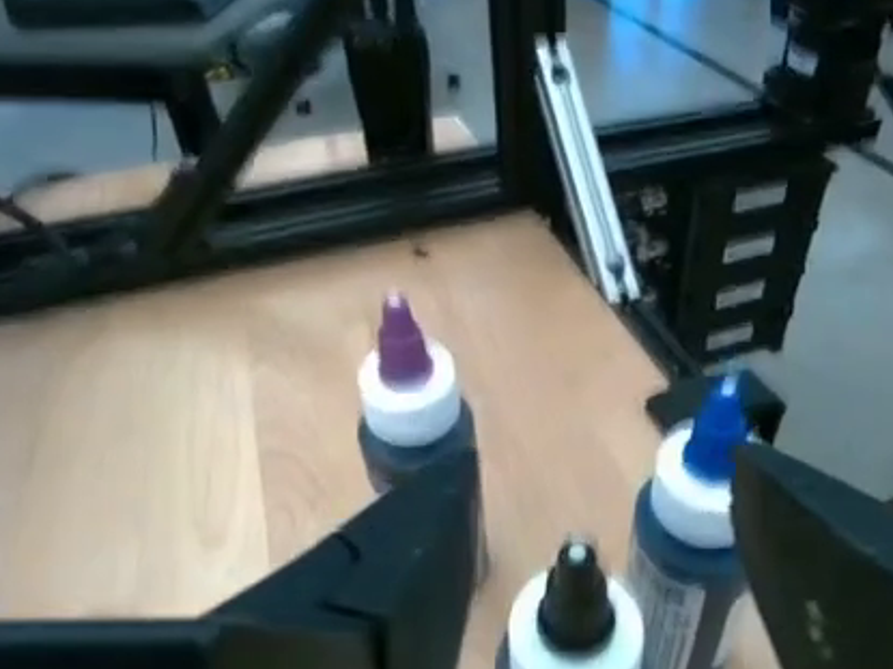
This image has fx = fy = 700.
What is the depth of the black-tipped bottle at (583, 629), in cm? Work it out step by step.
True span ≈ 2.6 cm
Edges: (508, 629), (642, 629)
Span in the image = 642 − 508 = 134 px
Distance = focal length × true span ÷ span in the image = 700 × 2.6 ÷ 134 = 13.6 cm
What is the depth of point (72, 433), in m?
0.311
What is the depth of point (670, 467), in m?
0.168
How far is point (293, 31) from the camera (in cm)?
35.3
